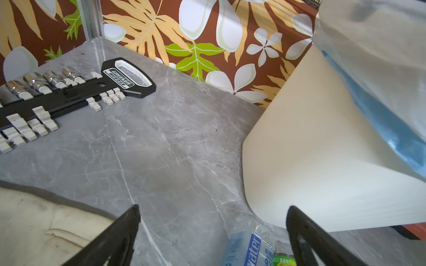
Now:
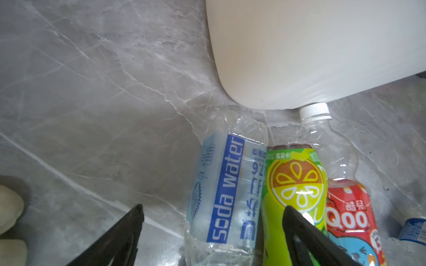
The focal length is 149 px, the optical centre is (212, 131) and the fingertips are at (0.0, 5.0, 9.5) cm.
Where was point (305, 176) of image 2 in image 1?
out of view
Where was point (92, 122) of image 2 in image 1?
[171, 201]
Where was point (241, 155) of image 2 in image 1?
[258, 250]
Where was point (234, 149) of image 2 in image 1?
[255, 245]
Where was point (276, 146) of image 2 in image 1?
[280, 253]
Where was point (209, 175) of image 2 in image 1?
[238, 257]
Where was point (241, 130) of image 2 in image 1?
[259, 233]
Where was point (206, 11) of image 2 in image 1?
[242, 153]
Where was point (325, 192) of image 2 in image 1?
out of view
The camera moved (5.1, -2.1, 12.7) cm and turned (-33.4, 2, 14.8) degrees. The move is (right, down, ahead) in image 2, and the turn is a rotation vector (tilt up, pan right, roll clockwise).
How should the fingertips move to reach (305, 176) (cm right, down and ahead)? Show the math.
Match in image 1: out of view, so can't triangulate
Depth ≈ 12.2 cm
Right of the camera ≈ 7.6 cm
Down from the camera ≈ 3.4 cm
Offset = (right, down, depth) - fingertips = (7.6, 3.4, 12.2) - (0.0, 5.0, 9.5) = (7.6, -1.6, 2.7) cm
Would the fingertips close on that exact spot? no
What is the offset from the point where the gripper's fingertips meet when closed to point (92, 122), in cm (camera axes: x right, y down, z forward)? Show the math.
Match in image 1: (171, 201)
Lens distortion: small
Without the rotation = (171, 201) rotated by (33.4, -2, -14.8) degrees = (177, 118)
Parallax in x = 177 - 92 = 85 px
Pixels from centre = 177 - 212 = -35 px
Depth = (focal length * move right - pixels from centre * move ahead) / parallax = (149 * 5.1 - (-35) * 12.7) / 85 = (759.9 - (-444.5)) / 85 = 1204.4 / 85 = 14.2 cm
Right of the camera = (x - centre x) * depth / focal length = (92 - 212) * 14.2 / 149 = -11.4 cm
Down from the camera = (y - centre y) * depth / focal length = (122 - 131) * 14.2 / 149 = -0.9 cm
Offset = (right, down, depth) - fingertips = (-11.4, -0.9, 14.2) - (0.0, 5.0, 9.5) = (-11.4, -5.9, 4.7) cm
Would the fingertips close on that exact spot? no
